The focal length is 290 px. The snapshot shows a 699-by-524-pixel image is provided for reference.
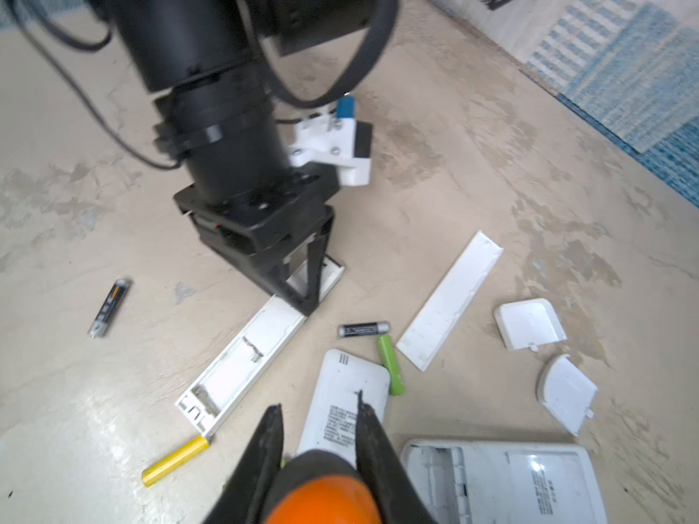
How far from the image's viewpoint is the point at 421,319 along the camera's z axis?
0.270m

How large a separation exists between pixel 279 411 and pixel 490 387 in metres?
0.228

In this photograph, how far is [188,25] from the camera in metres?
0.112

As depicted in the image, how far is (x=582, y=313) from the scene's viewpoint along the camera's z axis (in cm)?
31.2

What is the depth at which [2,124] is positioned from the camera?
250mm

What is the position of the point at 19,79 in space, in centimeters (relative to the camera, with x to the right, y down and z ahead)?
(-34.9, -18.1, 27.2)

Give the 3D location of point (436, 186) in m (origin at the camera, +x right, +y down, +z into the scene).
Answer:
(0.092, -0.077, 0.335)

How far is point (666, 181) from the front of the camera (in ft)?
1.466

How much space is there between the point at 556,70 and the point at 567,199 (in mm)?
218

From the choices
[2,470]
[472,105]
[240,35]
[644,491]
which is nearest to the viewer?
[240,35]

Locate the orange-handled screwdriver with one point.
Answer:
(322, 499)

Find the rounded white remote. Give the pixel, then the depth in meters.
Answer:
(344,394), 0.216 meters

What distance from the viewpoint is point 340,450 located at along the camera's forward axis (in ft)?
0.660

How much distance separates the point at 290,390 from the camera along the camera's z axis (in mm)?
224

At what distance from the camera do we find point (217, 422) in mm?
199

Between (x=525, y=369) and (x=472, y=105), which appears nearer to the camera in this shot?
(x=525, y=369)

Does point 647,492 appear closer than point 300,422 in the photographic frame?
No

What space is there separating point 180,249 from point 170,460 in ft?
0.492

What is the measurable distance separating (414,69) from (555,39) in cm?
20.7

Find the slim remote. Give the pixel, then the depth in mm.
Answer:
(241, 363), 219 mm
